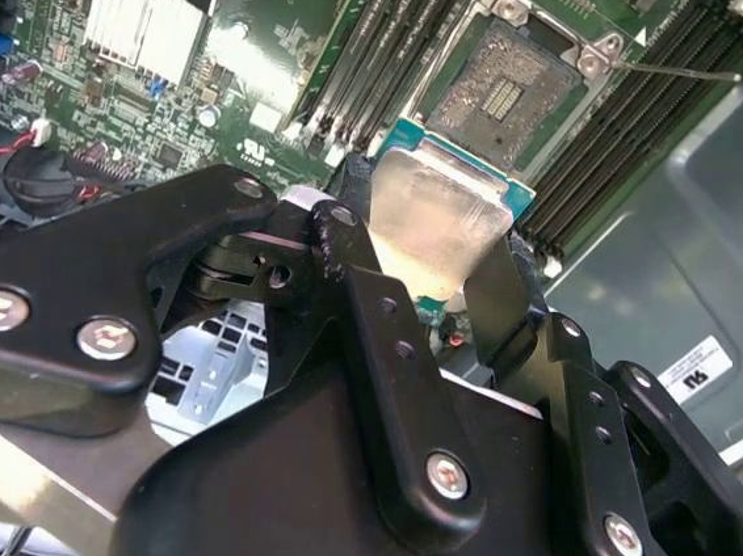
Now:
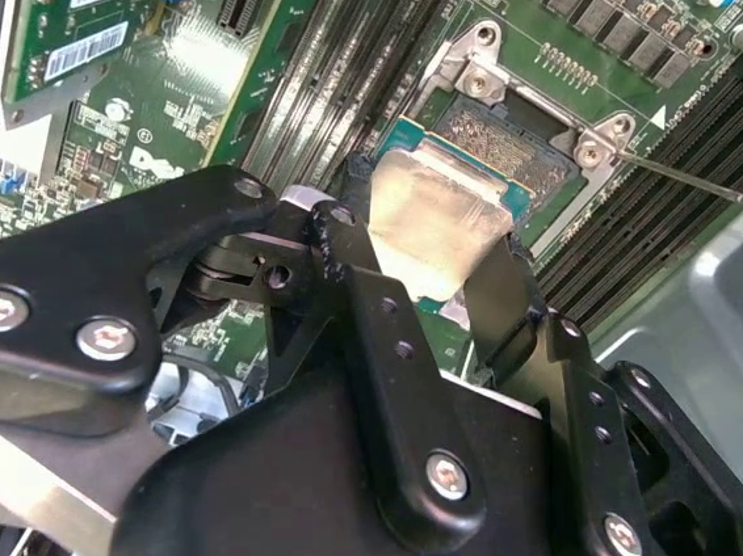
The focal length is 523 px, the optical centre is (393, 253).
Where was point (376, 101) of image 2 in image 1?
[432, 24]
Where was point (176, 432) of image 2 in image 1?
[248, 321]
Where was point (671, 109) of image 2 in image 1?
[649, 30]
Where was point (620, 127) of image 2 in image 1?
[612, 45]
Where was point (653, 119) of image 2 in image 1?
[636, 39]
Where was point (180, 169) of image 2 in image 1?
[280, 80]
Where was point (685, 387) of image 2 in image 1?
[663, 243]
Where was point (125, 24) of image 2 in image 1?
out of view
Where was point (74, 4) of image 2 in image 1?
out of view
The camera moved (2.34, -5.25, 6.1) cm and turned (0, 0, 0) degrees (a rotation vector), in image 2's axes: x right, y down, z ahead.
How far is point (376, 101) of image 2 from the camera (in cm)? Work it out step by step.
Same point in image 1: (432, 24)
Lens distortion: small
Corrected for the turn = (432, 24) rotated by (0, 0, 0) degrees = (432, 24)
Disparity in y = 24 − 101 = -77 px
Pixels from centre = 24 − 253 = -229 px
Depth = (focal length × move down − pixels from centre × move ahead) ÷ disparity = (523 × (-5.25) − (-229) × 6.1) ÷ (-77) = (-2745.75 − (-1396.9)) ÷ (-77) = -1348.85 ÷ (-77) = 17.5 cm
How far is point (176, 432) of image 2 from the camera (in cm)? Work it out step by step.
Same point in image 1: (248, 321)
Lens distortion: small
Corrected for the turn = (248, 321) rotated by (0, 0, 0) degrees = (248, 321)
Disparity in y = 321 − 432 = -111 px
Pixels from centre = 321 − 253 = 68 px
Depth = (focal length × move down − pixels from centre × move ahead) ÷ disparity = (523 × (-5.25) − 68 × 6.1) ÷ (-111) = (-2745.75 − 414.8) ÷ (-111) = -3160.55 ÷ (-111) = 28.5 cm
